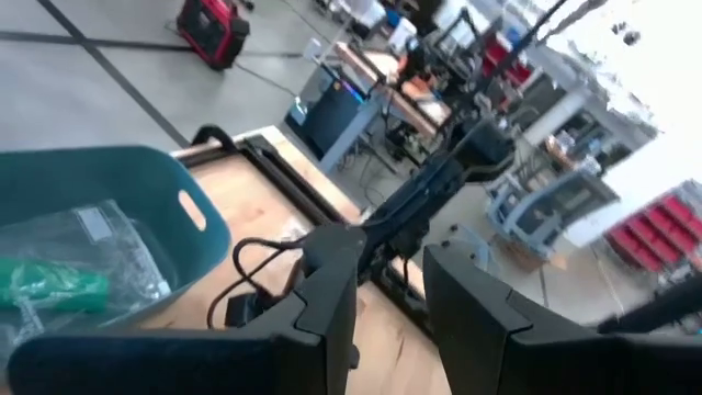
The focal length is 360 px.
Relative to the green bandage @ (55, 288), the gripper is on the right.
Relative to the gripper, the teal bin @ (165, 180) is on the left.
